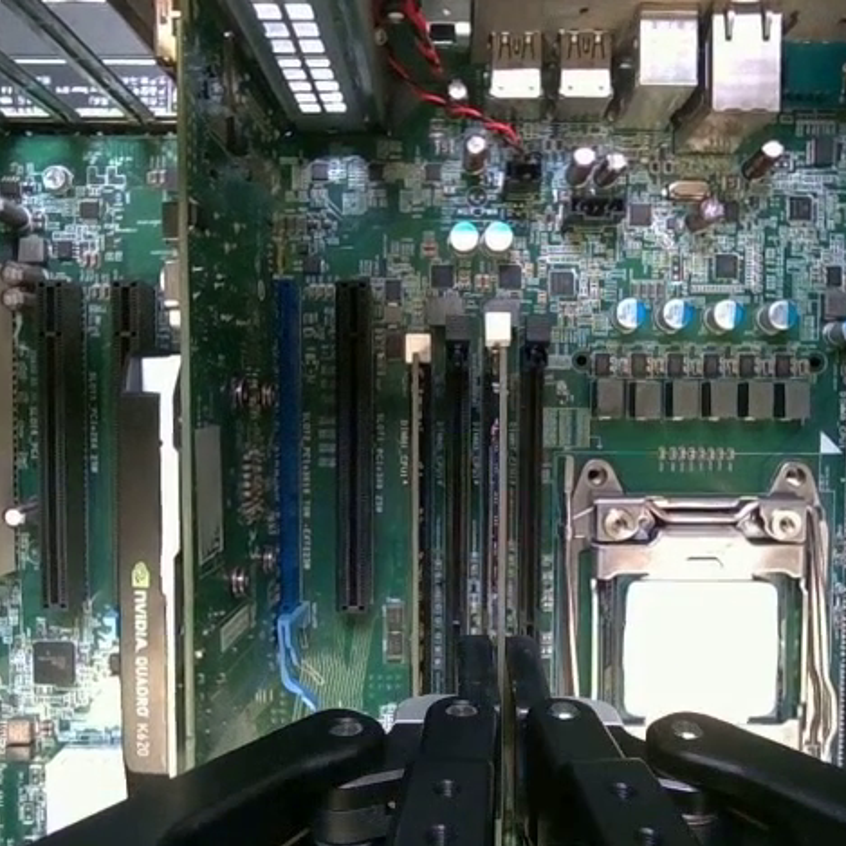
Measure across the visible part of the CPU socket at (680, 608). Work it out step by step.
True size ≈ 6.6 cm
Edges: (592, 608), (829, 610)
Size in pixels = √((829 − 592)² + (610 − 608)²) = 237 px
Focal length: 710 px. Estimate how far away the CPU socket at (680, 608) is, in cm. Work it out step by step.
Depth = focal length × true size ÷ size in pixels = 710 × 6.6 ÷ 237 = 19.8 cm
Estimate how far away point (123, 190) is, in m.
0.199
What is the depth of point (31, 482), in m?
0.201
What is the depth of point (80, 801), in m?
0.196
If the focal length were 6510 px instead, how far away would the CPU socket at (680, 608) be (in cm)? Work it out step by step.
Depth = focal length × true size ÷ size in pixels = 6510 × 6.6 ÷ 237 = 181.3 cm
